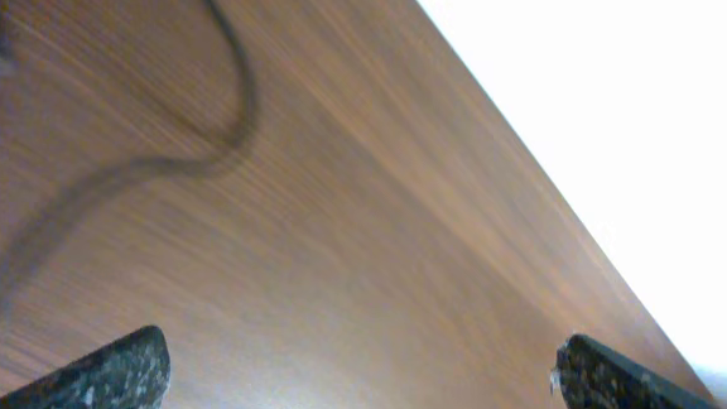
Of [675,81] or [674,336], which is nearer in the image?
[675,81]

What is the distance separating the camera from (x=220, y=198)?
0.991 ft

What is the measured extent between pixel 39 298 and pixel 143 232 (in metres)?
0.07

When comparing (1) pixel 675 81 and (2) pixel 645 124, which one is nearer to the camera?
(1) pixel 675 81

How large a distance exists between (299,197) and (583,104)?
0.920 ft

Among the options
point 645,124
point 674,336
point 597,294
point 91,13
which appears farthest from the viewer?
point 674,336

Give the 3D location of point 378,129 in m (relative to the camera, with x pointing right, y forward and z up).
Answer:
(0.013, 0.373, 0.068)

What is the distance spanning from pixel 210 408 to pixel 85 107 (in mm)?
224

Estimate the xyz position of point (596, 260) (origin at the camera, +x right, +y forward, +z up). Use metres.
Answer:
(0.339, 0.585, -0.082)

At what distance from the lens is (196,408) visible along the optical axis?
11.74 inches

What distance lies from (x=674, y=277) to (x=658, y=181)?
0.756 feet

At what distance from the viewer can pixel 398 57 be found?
380 millimetres

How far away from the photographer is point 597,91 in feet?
1.19

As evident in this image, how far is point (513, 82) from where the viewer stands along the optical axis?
0.41 meters

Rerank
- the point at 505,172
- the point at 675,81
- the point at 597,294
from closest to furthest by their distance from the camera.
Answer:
the point at 675,81 → the point at 505,172 → the point at 597,294

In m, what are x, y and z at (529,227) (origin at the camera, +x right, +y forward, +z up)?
(0.203, 0.496, -0.029)

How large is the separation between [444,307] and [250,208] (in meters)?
0.23

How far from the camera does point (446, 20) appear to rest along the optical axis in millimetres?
386

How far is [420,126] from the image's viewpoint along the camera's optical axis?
1.307 feet

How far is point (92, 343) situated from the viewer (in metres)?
0.26

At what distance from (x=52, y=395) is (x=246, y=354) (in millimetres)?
272

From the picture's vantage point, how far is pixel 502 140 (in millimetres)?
462

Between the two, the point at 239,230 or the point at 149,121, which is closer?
the point at 149,121
